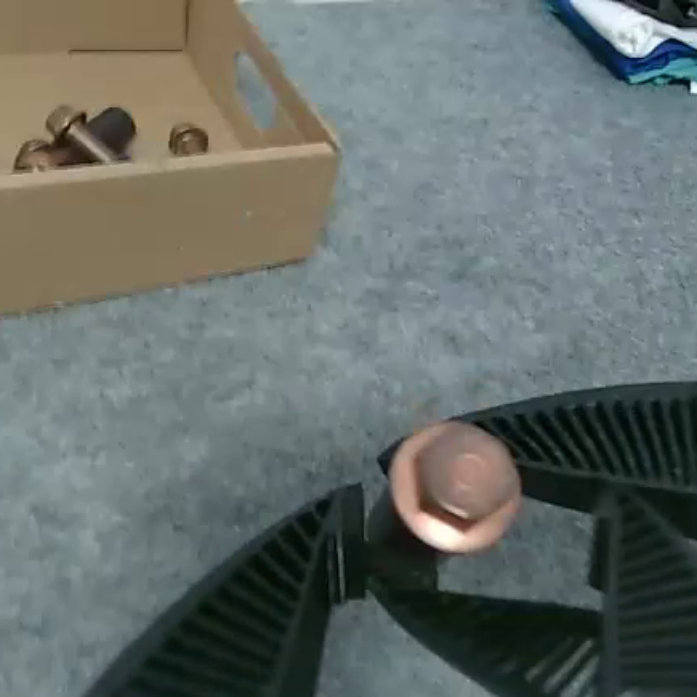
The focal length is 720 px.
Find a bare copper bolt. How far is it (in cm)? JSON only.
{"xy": [186, 140], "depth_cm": 37.0}
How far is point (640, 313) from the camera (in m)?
0.418
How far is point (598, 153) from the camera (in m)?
0.509
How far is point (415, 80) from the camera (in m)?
0.495
